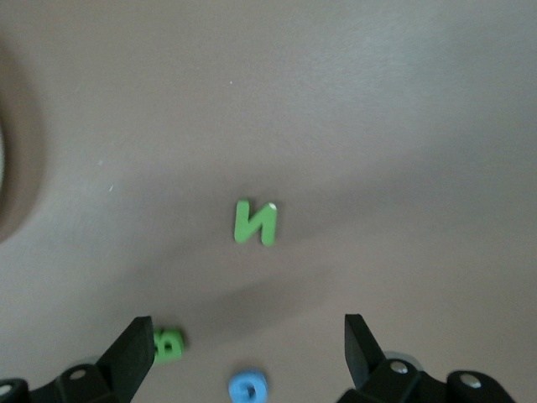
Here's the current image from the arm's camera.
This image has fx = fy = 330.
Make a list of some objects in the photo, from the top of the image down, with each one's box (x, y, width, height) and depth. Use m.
1. green letter N: [234, 200, 43, 46], 0.238 m
2. green letter B: [154, 329, 31, 35], 0.258 m

